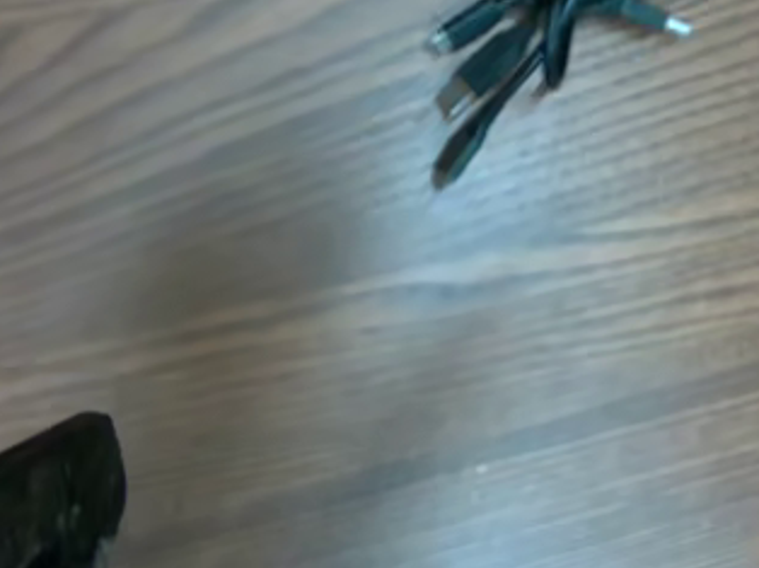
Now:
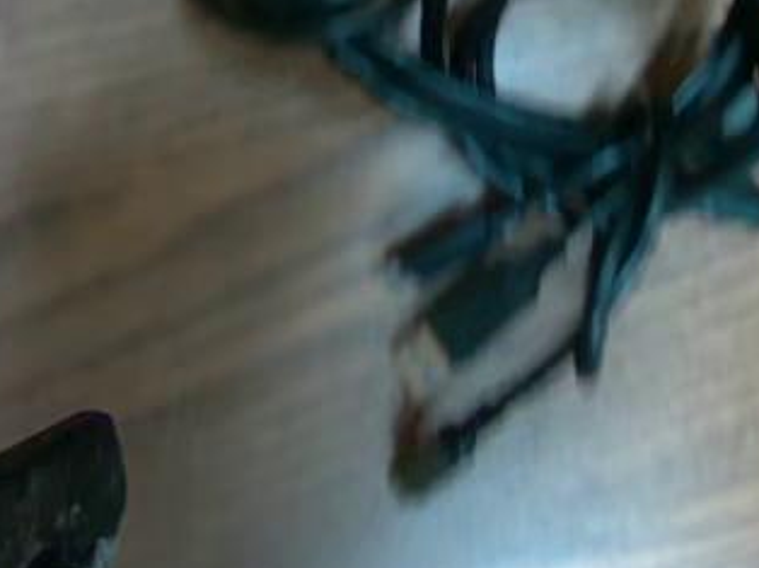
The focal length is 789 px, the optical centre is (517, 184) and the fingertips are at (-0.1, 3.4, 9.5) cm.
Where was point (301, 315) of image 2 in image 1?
[382, 70]
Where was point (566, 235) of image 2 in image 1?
[538, 15]
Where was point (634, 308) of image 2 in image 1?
[583, 83]
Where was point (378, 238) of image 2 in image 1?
[429, 27]
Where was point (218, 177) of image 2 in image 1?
out of view
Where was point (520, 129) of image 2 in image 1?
out of view
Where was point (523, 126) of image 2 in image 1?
out of view
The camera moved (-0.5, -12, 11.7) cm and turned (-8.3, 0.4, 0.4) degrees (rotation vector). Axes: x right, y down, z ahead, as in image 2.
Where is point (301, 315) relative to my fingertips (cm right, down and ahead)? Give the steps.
Match in image 1: (382, 70)
Lens distortion: small
Corrected for the turn = (382, 70) rotated by (8.3, -0.4, -0.4) degrees = (371, -49)
Shift in y = -49 - 315 = -364 px
Pixels from centre = -49 - 184 = -233 px
Depth = (focal length * move down - pixels from centre * move ahead) / shift = (789 * (-12) - (-233) * 11.7) / (-364) = (-9468 - (-2726.1)) / (-364) = -6741.9 / (-364) = 18.5 cm
Right of the camera = (x - centre x) * depth / focal length = (301 - 517) * 18.5 / 789 = -5.1 cm
Down from the camera = (y - centre y) * depth / focal length = (315 - 184) * 18.5 / 789 = 3.1 cm
Offset = (right, down, depth) - fingertips = (-5.1, 3.1, 18.5) - (-0.1, 3.4, 9.5) = (-5.0, -0.3, 9.0) cm
Between the fingers? no
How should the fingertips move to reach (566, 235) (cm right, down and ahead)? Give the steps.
Match in image 1: (538, 15)
Lens distortion: small
Corrected for the turn = (538, 15) rotated by (8.3, -0.4, -0.4) degrees = (532, -109)
Shift in y = -109 - 235 = -344 px
Pixels from centre = -109 - 184 = -293 px
Depth = (focal length * move down - pixels from centre * move ahead) / shift = (789 * (-12) - (-293) * 11.7) / (-344) = (-9468 - (-3428.1)) / (-344) = -6039.9 / (-344) = 17.6 cm
Right of the camera = (x - centre x) * depth / focal length = (566 - 517) * 17.6 / 789 = 1.1 cm
Down from the camera = (y - centre y) * depth / focal length = (235 - 184) * 17.6 / 789 = 1.1 cm
Offset = (right, down, depth) - fingertips = (1.1, 1.1, 17.6) - (-0.1, 3.4, 9.5) = (1.2, -2.3, 8.1) cm
Between the fingers? no
